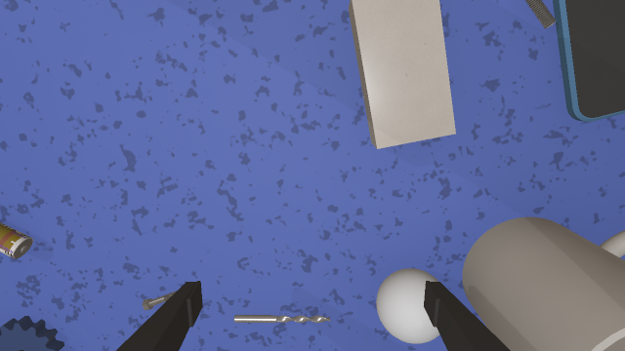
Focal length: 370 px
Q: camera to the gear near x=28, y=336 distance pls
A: 23.4 centimeters
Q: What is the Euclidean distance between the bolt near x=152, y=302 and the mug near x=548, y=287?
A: 21.5 centimeters
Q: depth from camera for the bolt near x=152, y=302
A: 22.9 centimeters
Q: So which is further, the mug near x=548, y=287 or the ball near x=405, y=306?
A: the ball
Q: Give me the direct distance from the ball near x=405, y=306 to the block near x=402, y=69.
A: 11.9 centimeters
